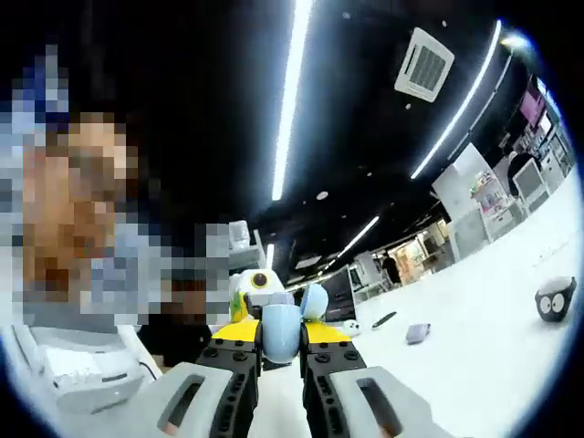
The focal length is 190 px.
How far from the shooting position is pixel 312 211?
381.2cm

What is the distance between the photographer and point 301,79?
1503 millimetres

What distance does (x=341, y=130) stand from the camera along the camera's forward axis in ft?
7.310

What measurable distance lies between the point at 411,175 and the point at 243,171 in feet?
11.747

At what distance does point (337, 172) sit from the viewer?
3.004 m

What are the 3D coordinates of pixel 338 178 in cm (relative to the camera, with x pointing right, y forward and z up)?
(91.7, 312.3, 89.8)

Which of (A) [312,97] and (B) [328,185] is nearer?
(A) [312,97]

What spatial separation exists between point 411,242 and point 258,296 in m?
6.414

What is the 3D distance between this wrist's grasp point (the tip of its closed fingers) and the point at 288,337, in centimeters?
3.9

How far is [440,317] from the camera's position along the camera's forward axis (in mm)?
307

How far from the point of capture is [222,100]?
5.064ft

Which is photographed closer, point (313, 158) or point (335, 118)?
point (335, 118)

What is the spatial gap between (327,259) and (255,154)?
14.857 ft

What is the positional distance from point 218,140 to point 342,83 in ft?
5.078

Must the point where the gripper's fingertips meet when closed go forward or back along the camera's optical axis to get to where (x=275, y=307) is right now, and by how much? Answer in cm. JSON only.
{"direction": "back", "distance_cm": 3.0}

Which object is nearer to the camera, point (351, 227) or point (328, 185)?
point (328, 185)

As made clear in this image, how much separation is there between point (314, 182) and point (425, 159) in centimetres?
252.9

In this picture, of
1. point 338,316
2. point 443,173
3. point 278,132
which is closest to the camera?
point 338,316

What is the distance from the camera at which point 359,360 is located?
2.41 inches

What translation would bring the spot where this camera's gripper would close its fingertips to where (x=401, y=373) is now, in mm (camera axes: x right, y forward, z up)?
(165, 63, -161)

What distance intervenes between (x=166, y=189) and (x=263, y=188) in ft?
4.751

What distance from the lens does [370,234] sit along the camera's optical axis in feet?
18.349

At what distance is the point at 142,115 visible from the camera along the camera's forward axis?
4.293ft

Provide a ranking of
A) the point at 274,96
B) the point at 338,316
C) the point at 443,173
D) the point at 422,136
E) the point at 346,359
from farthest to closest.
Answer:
the point at 443,173
the point at 422,136
the point at 274,96
the point at 338,316
the point at 346,359

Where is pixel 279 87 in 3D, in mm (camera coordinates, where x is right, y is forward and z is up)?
(-46, 1555, 1454)

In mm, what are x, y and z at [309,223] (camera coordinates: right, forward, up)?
(558, 4212, 172)

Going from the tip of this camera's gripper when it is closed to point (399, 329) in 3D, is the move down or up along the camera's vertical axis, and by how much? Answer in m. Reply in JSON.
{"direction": "down", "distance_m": 0.209}
